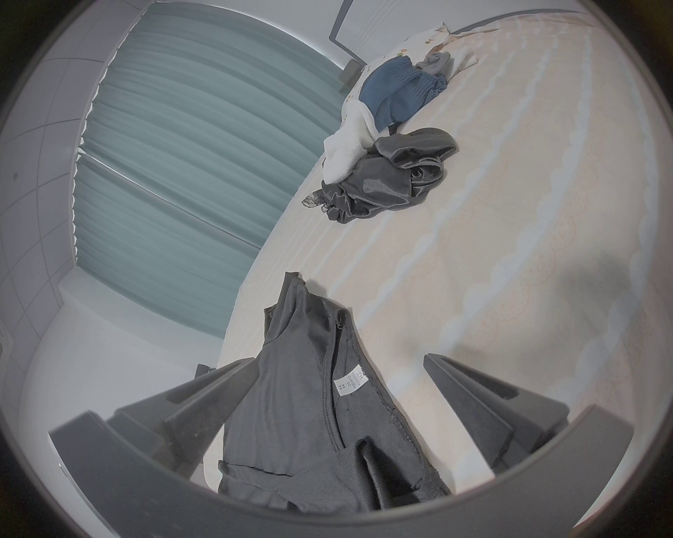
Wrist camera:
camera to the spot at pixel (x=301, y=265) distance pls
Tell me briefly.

Roughly 41.6 centimetres from the viewpoint.

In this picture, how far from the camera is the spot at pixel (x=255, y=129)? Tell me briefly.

Depth: 113.1 centimetres.

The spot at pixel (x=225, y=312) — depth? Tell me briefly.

Roughly 206.6 centimetres from the viewpoint.

